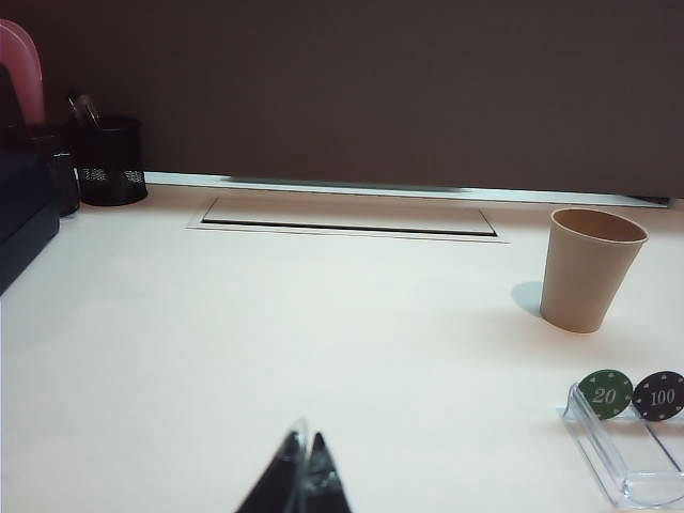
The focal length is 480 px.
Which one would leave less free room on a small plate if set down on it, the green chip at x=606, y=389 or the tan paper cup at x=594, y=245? The tan paper cup.
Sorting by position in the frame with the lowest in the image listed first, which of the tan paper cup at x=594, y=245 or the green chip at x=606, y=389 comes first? The green chip.
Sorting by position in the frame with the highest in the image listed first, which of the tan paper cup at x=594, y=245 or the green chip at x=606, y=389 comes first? The tan paper cup.
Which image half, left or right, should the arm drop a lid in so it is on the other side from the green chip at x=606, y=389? Left.
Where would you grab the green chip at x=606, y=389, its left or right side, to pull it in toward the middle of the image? Left.
